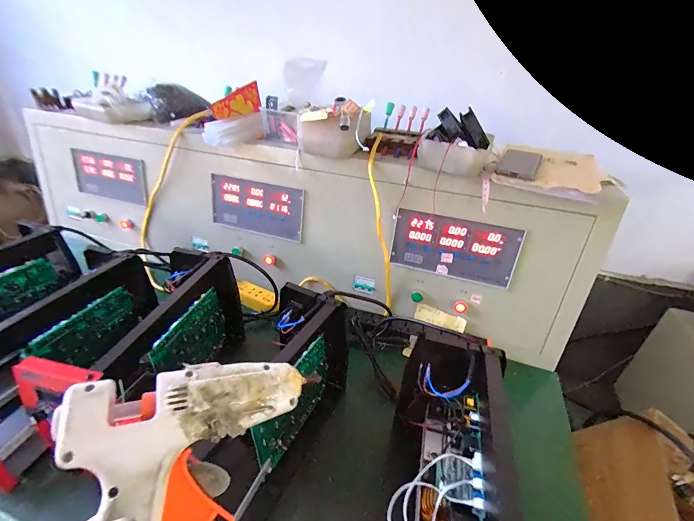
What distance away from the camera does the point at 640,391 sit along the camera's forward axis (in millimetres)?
1371

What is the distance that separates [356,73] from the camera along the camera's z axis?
1.236 metres

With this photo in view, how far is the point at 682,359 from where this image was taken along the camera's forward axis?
4.192 feet

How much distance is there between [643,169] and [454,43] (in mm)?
946

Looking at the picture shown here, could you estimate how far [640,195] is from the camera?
142.0 centimetres

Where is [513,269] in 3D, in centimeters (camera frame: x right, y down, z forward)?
(36.3, 2.0, 72.2)

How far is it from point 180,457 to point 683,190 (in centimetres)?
188.7

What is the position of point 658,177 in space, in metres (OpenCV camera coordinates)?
(1.279, -0.341, 1.365)

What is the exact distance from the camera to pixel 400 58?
1294 millimetres

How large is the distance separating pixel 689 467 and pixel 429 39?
1.507m

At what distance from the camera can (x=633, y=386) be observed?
1403 mm

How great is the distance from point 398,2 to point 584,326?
1609 millimetres

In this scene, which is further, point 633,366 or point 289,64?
point 633,366

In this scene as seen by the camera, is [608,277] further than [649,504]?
Yes

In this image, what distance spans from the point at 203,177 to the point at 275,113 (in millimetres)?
272

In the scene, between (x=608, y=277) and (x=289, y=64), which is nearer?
(x=289, y=64)

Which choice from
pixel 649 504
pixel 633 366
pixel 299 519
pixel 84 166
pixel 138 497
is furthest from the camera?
pixel 633 366

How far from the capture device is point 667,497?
0.693 metres

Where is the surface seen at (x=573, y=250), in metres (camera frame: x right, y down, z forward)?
(0.458, -0.020, 0.672)

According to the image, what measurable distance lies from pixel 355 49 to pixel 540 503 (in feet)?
4.354

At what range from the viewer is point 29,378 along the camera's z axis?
0.437 m

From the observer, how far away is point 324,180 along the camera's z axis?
80.8 centimetres

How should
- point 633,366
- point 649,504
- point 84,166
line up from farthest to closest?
1. point 633,366
2. point 84,166
3. point 649,504
